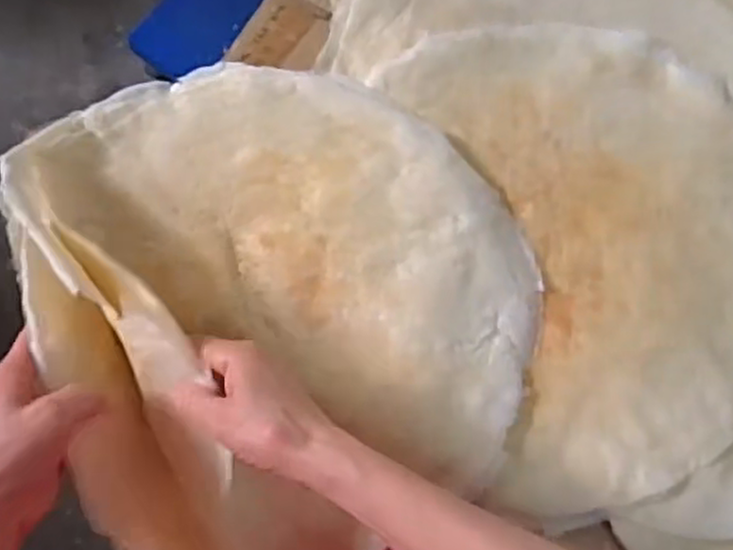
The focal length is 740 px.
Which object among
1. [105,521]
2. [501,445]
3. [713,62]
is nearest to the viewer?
[105,521]

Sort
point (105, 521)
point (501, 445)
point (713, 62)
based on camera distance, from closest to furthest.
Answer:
point (105, 521) < point (501, 445) < point (713, 62)

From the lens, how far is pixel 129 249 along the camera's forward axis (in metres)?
0.495

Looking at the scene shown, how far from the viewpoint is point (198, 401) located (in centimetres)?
41.4

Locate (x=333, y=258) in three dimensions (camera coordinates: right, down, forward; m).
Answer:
(-0.023, -0.012, 0.522)

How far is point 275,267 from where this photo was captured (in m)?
0.518

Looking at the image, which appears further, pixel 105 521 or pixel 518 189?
pixel 518 189

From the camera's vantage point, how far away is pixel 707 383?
53.0 cm

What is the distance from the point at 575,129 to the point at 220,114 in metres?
0.267

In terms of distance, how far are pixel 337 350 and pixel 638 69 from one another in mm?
310

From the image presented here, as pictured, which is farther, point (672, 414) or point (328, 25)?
point (328, 25)

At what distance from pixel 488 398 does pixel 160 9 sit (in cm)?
103.1

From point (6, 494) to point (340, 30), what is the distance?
0.400 metres

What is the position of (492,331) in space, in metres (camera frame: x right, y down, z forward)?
(0.089, 0.040, 0.524)

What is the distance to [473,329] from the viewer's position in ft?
1.710

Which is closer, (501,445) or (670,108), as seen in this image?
(501,445)

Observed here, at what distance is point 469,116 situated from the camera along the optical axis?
564mm

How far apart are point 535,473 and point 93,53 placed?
3.677ft

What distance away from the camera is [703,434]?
1.694 ft

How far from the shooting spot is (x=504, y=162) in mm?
562

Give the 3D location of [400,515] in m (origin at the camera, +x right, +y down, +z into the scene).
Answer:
(0.017, 0.123, 0.377)

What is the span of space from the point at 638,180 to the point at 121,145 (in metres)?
0.383

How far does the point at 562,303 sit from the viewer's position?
21.21 inches
